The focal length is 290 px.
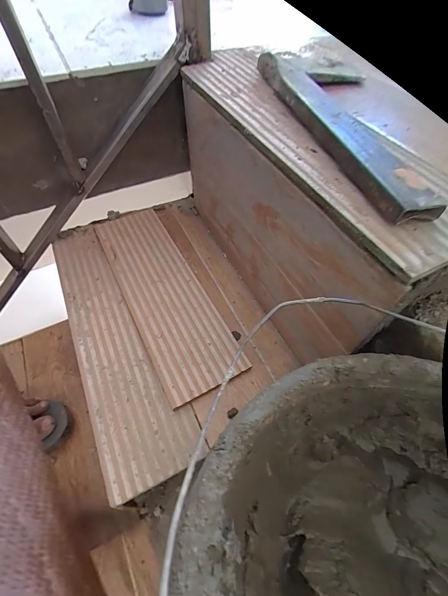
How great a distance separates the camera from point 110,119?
39.3 cm

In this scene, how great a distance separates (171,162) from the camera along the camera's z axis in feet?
1.578

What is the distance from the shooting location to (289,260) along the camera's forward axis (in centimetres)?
28.8

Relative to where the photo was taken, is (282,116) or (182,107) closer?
(282,116)

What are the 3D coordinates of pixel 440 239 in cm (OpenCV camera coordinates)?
(13.9, -3.8, 18.1)

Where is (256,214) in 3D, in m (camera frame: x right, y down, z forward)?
(0.035, -0.091, 0.312)

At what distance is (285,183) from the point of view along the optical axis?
0.789 ft

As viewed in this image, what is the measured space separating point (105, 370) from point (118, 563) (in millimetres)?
296

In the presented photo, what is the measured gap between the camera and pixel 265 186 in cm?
27.7

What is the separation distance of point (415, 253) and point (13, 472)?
40.5cm

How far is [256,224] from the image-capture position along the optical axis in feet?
1.053

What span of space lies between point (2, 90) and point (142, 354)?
12.87 inches

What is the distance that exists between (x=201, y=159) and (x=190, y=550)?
41.5cm

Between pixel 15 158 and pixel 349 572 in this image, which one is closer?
pixel 349 572

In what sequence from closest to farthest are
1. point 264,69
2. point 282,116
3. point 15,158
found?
1. point 282,116
2. point 264,69
3. point 15,158

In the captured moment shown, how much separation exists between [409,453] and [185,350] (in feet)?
0.772

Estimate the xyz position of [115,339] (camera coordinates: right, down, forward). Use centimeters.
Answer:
(-13.6, 5.2, 36.7)

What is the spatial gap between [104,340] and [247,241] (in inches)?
8.54

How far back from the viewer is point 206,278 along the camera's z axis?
42.9cm

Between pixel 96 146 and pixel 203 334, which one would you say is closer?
pixel 203 334

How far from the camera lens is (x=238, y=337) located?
372mm

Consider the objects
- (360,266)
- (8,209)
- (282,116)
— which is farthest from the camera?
(8,209)

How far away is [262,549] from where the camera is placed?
20.5 cm
